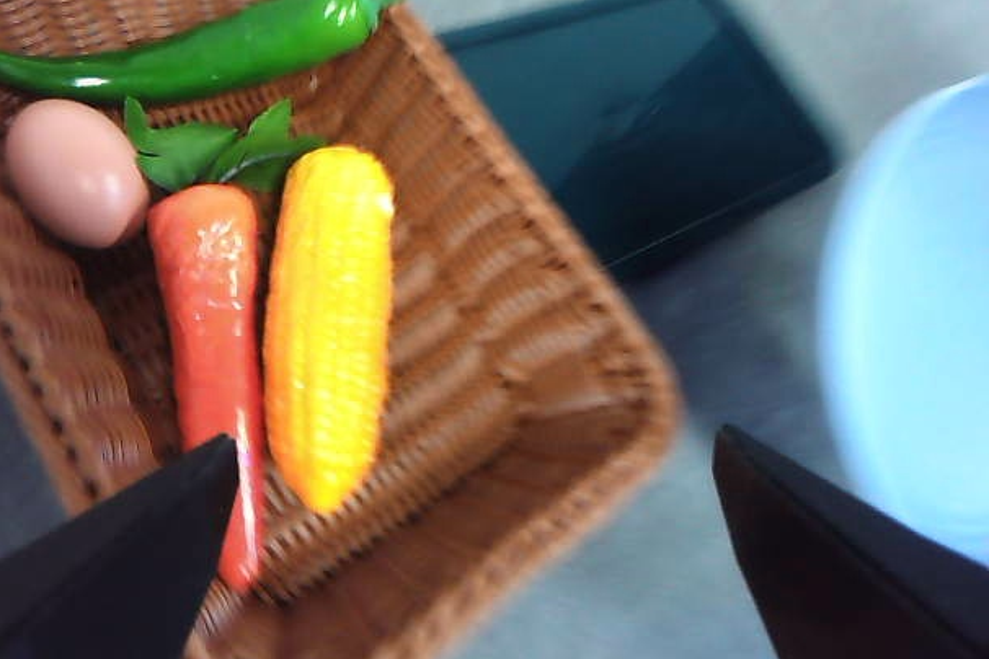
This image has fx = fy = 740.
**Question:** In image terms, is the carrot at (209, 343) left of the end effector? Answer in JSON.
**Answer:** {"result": true}

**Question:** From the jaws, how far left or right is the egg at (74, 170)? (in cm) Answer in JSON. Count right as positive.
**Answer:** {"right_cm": -14.4}

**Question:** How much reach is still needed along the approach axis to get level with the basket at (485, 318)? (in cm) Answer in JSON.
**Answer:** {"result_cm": 19.2}

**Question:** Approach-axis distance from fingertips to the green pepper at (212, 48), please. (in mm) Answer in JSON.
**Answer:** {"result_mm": 217}

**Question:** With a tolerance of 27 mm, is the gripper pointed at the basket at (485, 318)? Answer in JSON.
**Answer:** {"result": false}

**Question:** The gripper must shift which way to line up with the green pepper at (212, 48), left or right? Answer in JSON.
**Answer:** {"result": "left"}

